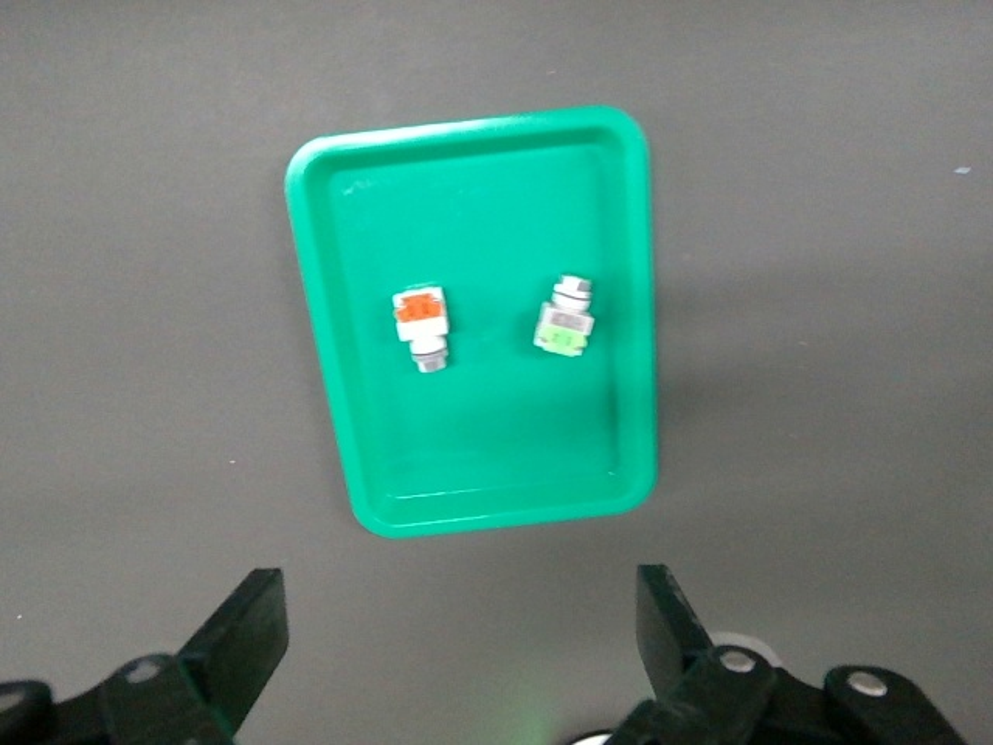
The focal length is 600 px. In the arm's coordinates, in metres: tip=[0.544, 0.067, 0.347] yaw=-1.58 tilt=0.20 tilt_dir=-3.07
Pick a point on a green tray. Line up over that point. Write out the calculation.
Green tray: at (484, 208)
Going straight down, the gripper lands at: (480, 334)
Offset right in the image ≈ 0.005 m
Offset up in the image ≈ 0.100 m
Image right, in the arm's axes = (cos(yaw), sin(yaw)) = (cos(-1.58), sin(-1.58)) = (-0.009, -1.000)
Image up, in the arm's axes = (-sin(yaw), cos(yaw)) = (1.000, -0.009)
Move = offset right × image right + offset up × image up = 0.005 × (-0.009, -1.000) + 0.100 × (1.000, -0.009) = (0.100, -0.006) m
New position = tip + move = (0.544, 0.067) + (0.100, -0.006) = (0.644, 0.061) m
Distance to move = √(0.100² + (-0.006)²) = 0.100 m
Lined up before moving (within 0.02 m)? 0.100 ≥ 0.02, so no
